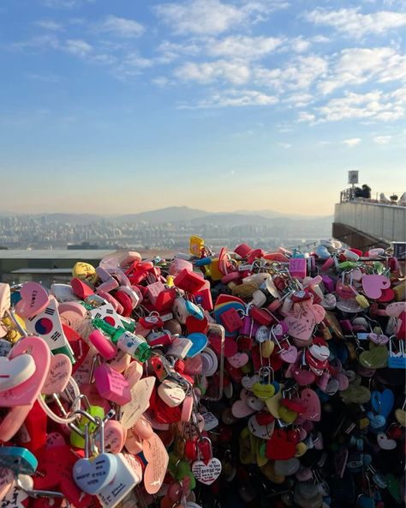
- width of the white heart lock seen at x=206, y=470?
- Probably around 0.041 m.
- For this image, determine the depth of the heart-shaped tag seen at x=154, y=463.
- Maybe 0.906 m.
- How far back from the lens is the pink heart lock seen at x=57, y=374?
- I'd estimate 0.776 m.
